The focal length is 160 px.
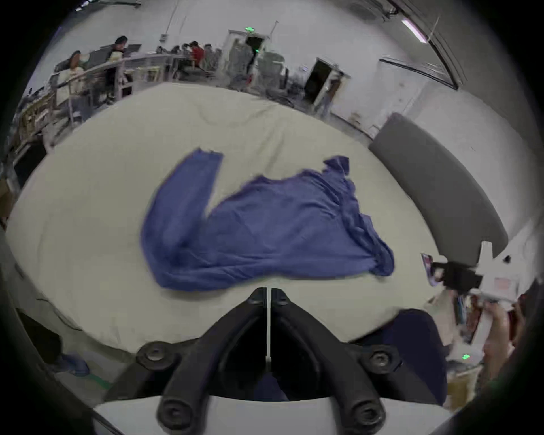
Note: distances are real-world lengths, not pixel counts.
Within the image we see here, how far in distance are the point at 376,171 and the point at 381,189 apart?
0.25 meters

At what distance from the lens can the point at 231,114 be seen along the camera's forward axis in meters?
0.60

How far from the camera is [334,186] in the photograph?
0.49m

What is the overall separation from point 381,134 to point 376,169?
64.2 centimetres

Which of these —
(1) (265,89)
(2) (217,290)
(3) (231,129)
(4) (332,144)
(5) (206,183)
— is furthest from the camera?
(1) (265,89)

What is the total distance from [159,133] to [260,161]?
13.61 inches

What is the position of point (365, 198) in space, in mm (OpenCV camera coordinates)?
(372, -79, 576)

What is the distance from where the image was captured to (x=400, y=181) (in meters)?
1.02

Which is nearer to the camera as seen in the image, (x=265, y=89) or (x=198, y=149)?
(x=198, y=149)

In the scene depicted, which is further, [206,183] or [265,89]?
[265,89]

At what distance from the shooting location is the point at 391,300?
326 mm

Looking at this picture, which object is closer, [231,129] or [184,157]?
[184,157]

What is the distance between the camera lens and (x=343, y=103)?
541.0cm

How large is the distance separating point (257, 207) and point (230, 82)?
13.499ft

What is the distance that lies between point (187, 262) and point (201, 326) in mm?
106

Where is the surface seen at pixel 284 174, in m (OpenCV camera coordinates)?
(0.036, -0.125, 0.453)

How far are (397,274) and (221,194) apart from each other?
21.95 inches

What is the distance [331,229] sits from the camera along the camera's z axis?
38.9 centimetres

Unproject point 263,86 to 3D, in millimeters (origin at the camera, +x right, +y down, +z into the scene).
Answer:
(-147, -2336, 2227)

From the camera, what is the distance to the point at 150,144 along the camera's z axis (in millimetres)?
344

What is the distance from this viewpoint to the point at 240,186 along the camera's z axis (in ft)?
1.19

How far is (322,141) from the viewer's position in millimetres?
801

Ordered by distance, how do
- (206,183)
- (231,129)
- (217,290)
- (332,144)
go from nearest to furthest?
(217,290)
(206,183)
(231,129)
(332,144)
